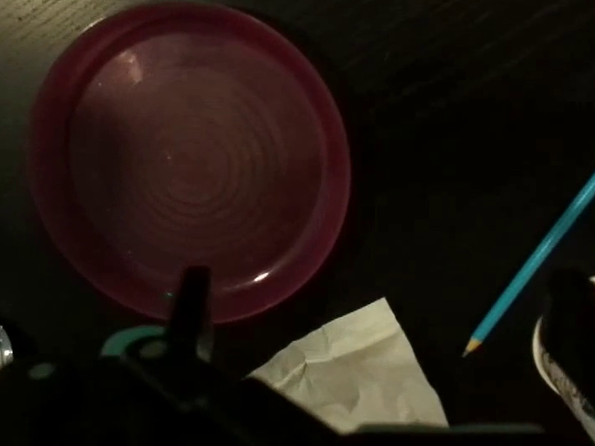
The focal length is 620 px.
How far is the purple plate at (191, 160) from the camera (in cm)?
36.0
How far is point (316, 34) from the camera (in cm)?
32.9
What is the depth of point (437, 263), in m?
0.359
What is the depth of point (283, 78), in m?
0.334
